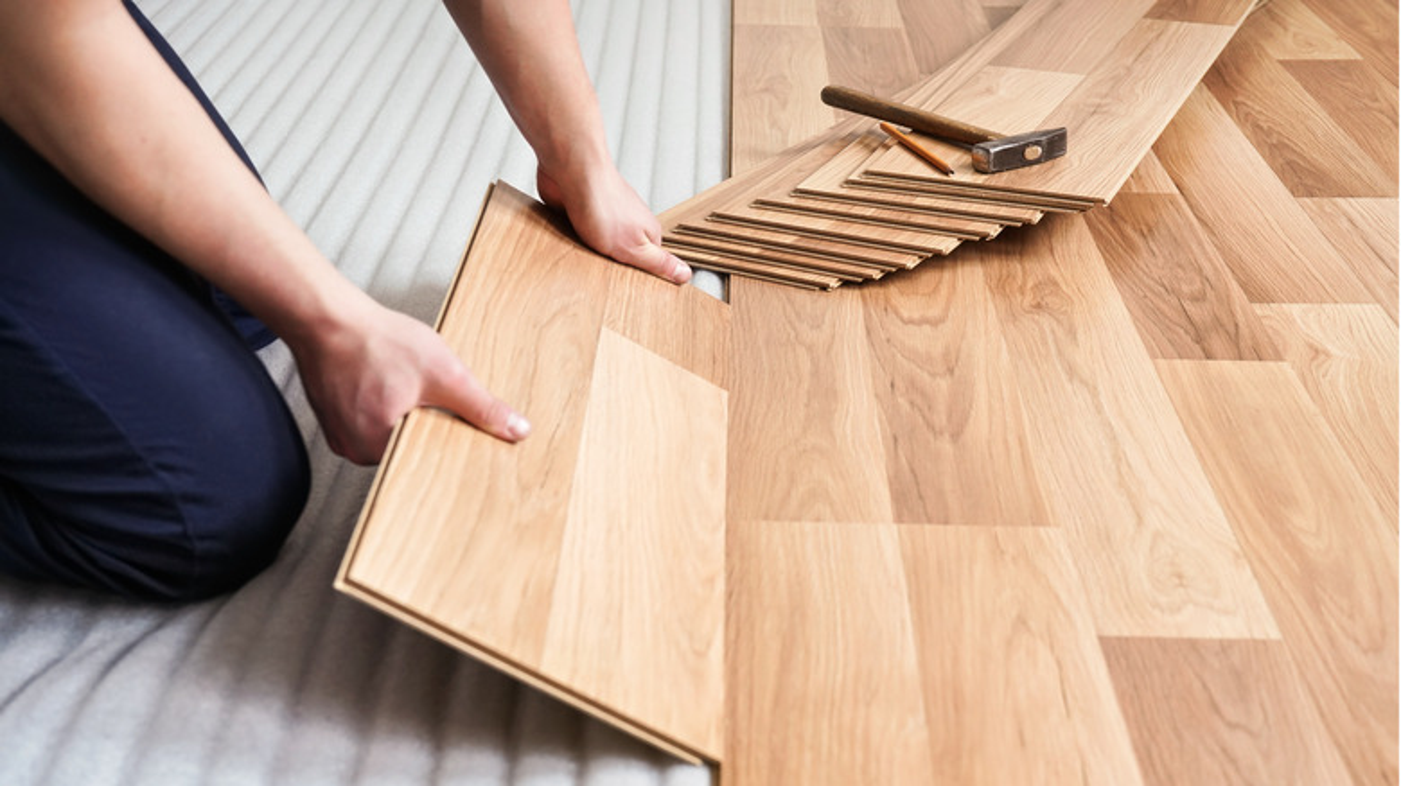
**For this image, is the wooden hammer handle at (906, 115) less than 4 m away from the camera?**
yes

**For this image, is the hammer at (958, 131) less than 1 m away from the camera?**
no

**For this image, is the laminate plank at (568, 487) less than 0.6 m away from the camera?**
no

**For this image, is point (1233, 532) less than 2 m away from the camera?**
yes

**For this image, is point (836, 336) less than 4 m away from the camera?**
yes

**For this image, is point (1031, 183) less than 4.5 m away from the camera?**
yes

